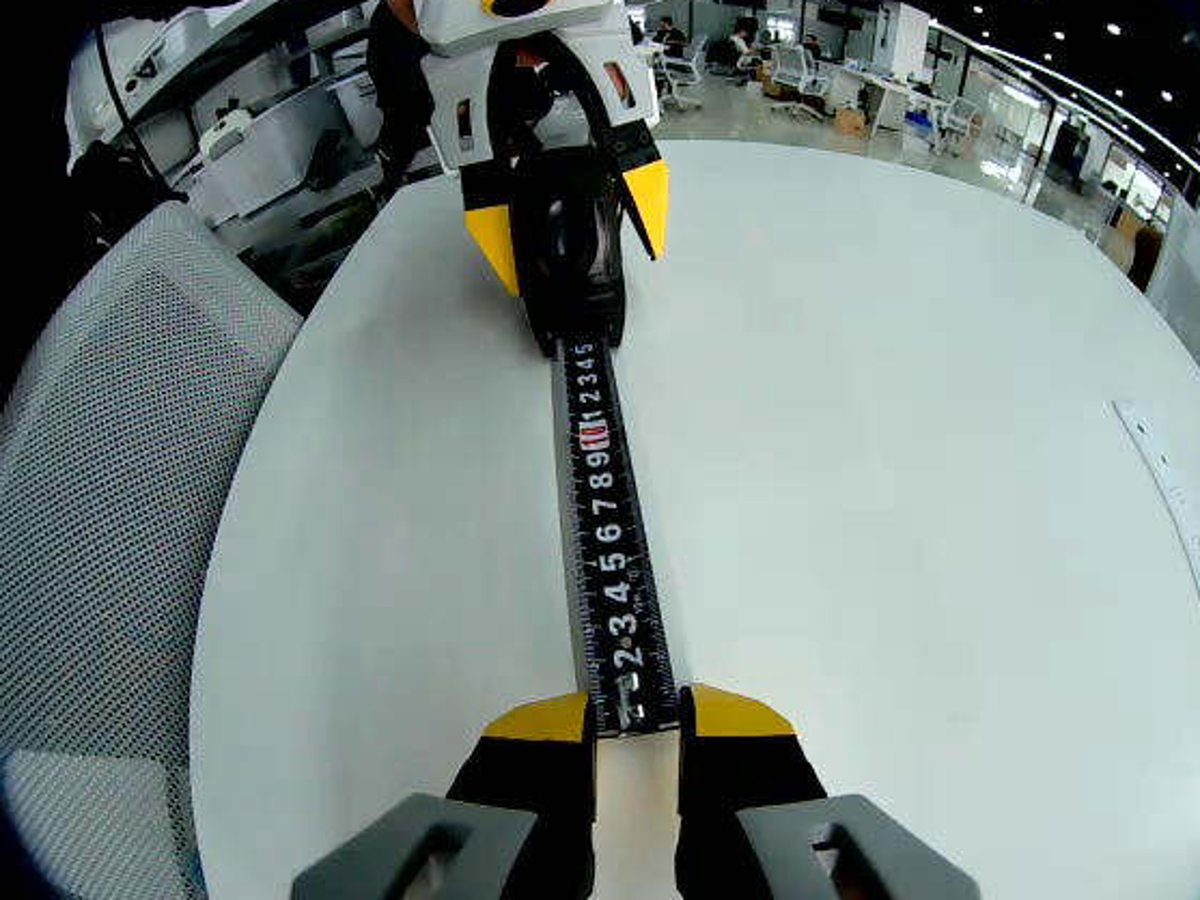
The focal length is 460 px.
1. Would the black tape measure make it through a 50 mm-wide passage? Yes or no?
yes
